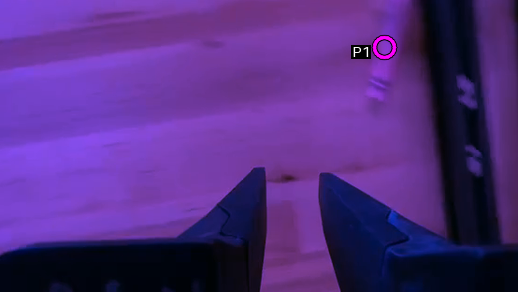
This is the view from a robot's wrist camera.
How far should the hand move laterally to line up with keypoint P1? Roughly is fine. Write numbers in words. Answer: six centimetres to the right
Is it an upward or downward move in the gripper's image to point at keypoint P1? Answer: up
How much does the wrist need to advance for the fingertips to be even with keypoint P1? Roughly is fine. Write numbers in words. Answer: eight centimetres
